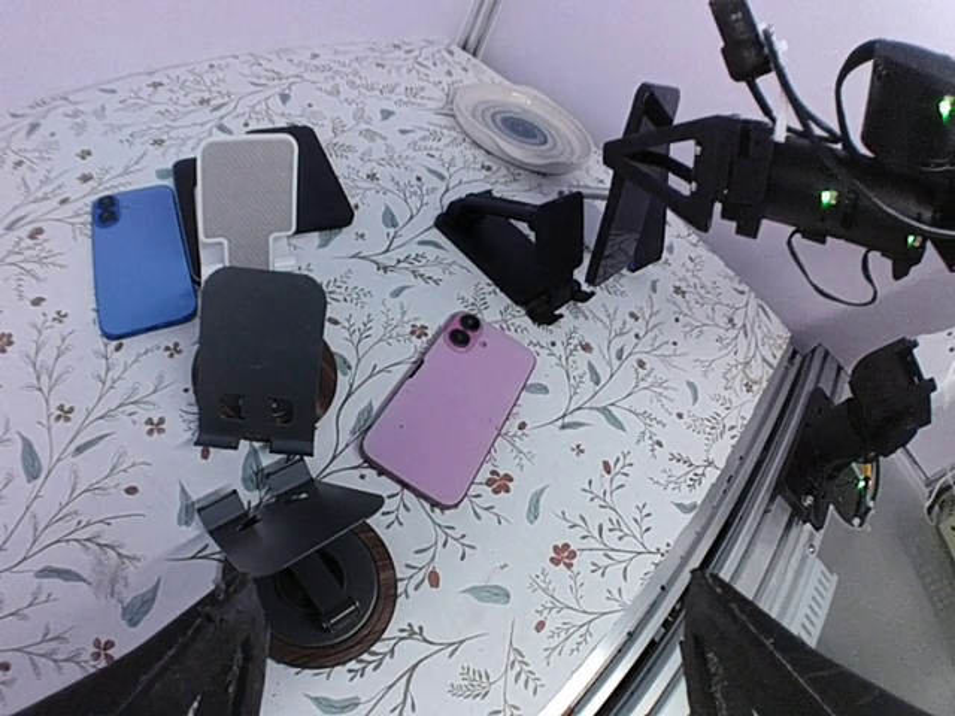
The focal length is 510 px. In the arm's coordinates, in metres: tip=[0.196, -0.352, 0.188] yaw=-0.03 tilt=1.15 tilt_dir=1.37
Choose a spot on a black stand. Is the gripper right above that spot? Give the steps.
Black stand: pixel (287, 540)
Spot straight below the gripper: (351, 654)
Offset right in the image ≈ -0.039 m
Offset up in the image ≈ 0.038 m
Image right, in the arm's axes = (cos(yaw), sin(yaw)) = (cos(-0.03), sin(-0.03)) = (1.000, -0.030)
Image up, in the arm's axes = (-sin(yaw), cos(yaw)) = (0.030, 1.000)
Move = offset right * image right + offset up * image up = -0.039 * (1.000, -0.030) + 0.038 * (0.030, 1.000) = (-0.038, 0.039) m
Goal = tip + move = (0.196, -0.352) + (-0.038, 0.039) = (0.158, -0.313) m
Distance to move = sqrt((-0.038)^2 + 0.039^2) = 0.054 m
Lined up (within 0.02 m)? 0.054 >= 0.02, so no
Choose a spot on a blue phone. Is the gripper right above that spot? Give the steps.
Blue phone: pixel (143, 290)
Spot straight below the gripper: (351, 654)
Offset right in the image ≈ -0.176 m
Offset up in the image ≈ 0.198 m
Image right, in the arm's axes = (cos(yaw), sin(yaw)) = (cos(-0.03), sin(-0.03)) = (1.000, -0.030)
Image up, in the arm's axes = (-sin(yaw), cos(yaw)) = (0.030, 1.000)
Move = offset right * image right + offset up * image up = -0.176 * (1.000, -0.030) + 0.198 * (0.030, 1.000) = (-0.170, 0.203) m
Goal = tip + move = (0.196, -0.352) + (-0.170, 0.203) = (0.026, -0.149) m
Distance to move = sqrt((-0.170)^2 + 0.203^2) = 0.265 m
Lined up (within 0.02 m)? 0.265 >= 0.02, so no
